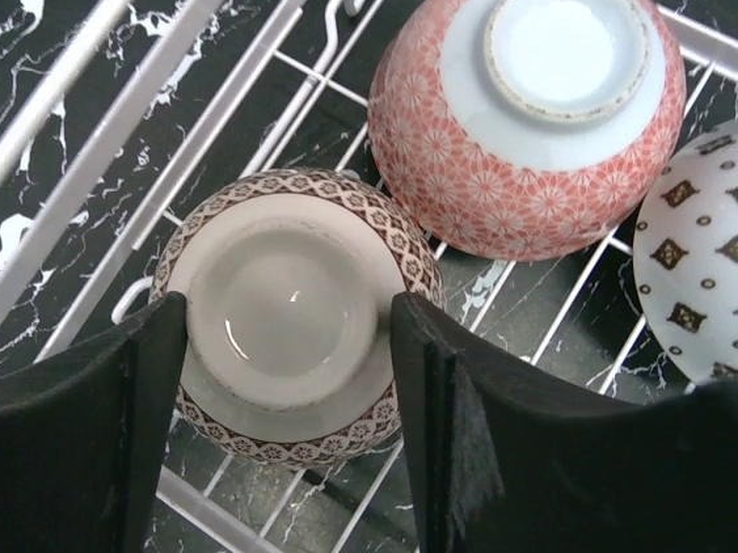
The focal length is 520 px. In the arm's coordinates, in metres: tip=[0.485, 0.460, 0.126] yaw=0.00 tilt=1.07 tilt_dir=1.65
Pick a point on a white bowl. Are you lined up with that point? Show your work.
White bowl: pixel (692, 265)
Going straight down, the gripper lands at: (291, 301)
Gap right in the image ~ 0.130 m
Gap up in the image ~ 0.013 m
Image right, in the arm's axes = (cos(yaw), sin(yaw)) = (cos(0.00), sin(0.00)) = (1.000, 0.000)
Image up, in the arm's axes = (-sin(yaw), cos(yaw)) = (0.000, 1.000)
Move = gap right * image right + gap up * image up = 0.130 * (1.000, 0.000) + 0.013 * (0.000, 1.000) = (0.130, 0.013) m
Goal = tip + move = (0.485, 0.460) + (0.130, 0.013) = (0.615, 0.473) m
Distance to move = sqrt(0.130**2 + 0.013**2) = 0.131 m
Lined up (within 0.02 m)? 0.131 >= 0.02, so no
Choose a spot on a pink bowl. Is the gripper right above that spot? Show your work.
Pink bowl: pixel (528, 96)
Going straight down, the gripper lands at: (291, 301)
Gap right in the image ~ 0.070 m
Gap up in the image ~ 0.059 m
Image right, in the arm's axes = (cos(yaw), sin(yaw)) = (cos(0.00), sin(0.00)) = (1.000, 0.000)
Image up, in the arm's axes = (-sin(yaw), cos(yaw)) = (0.000, 1.000)
Move = gap right * image right + gap up * image up = 0.070 * (1.000, 0.000) + 0.059 * (0.000, 1.000) = (0.070, 0.059) m
Goal = tip + move = (0.485, 0.460) + (0.070, 0.059) = (0.555, 0.519) m
Distance to move = sqrt(0.070**2 + 0.059**2) = 0.092 m
Lined up (within 0.02 m)? 0.092 >= 0.02, so no
